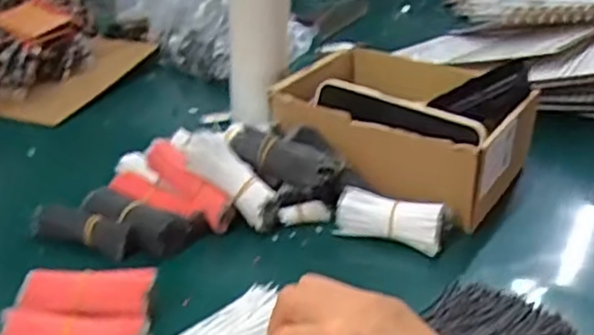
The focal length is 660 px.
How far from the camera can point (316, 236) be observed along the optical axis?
1.844 feet

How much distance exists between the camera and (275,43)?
0.657 m

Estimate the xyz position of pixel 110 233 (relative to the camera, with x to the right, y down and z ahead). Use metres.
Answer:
(-0.147, 0.052, 0.525)

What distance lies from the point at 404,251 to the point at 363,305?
188mm

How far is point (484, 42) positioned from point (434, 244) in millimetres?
521

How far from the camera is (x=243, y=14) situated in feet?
2.059

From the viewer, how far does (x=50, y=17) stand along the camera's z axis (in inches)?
31.39

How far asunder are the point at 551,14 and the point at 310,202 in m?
0.523

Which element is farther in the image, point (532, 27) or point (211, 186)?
point (532, 27)

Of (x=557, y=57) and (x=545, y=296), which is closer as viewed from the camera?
(x=545, y=296)

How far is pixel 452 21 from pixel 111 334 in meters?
0.915

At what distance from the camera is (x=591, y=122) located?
74.8 centimetres

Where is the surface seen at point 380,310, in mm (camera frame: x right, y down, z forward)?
(45, 78, 363)

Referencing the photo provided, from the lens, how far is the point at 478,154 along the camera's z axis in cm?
53.2

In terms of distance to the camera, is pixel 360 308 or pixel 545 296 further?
pixel 545 296

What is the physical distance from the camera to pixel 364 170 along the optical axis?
1.988ft

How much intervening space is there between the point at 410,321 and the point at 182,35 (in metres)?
0.626

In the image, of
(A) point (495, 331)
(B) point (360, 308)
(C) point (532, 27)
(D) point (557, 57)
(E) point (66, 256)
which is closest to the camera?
(B) point (360, 308)

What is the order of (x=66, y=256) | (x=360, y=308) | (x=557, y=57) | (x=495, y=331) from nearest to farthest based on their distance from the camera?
(x=360, y=308), (x=495, y=331), (x=66, y=256), (x=557, y=57)

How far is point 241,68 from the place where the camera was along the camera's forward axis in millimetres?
686

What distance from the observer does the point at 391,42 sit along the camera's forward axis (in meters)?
1.078

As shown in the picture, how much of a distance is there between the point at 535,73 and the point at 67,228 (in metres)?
0.528

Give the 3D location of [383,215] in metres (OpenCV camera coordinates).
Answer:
(0.072, 0.039, 0.548)
